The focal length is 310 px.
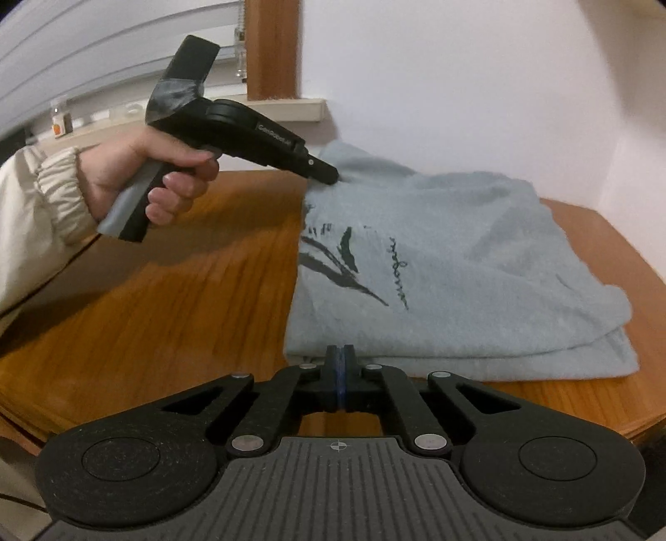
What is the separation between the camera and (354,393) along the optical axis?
0.090 metres

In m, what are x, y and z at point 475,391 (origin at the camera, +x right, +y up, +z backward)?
(0.040, -0.032, -0.079)

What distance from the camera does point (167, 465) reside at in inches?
1.84

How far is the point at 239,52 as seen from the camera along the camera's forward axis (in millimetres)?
383

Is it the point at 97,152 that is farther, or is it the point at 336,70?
the point at 336,70

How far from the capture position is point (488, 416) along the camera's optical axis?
0.209 feet

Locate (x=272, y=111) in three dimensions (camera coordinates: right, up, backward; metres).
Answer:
(-0.093, 0.246, -0.398)

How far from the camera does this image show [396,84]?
40.7 centimetres

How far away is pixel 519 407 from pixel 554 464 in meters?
0.024

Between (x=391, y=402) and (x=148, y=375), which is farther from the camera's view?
(x=148, y=375)

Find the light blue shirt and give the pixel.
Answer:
(458,271)

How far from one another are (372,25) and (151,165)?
37.8 cm

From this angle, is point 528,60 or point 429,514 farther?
point 528,60

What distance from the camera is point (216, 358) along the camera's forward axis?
202 millimetres

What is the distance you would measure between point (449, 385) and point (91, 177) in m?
0.272

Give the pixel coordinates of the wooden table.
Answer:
(167,291)

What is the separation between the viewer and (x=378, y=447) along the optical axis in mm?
58

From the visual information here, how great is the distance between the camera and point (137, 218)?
0.217 m

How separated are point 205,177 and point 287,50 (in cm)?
29.5
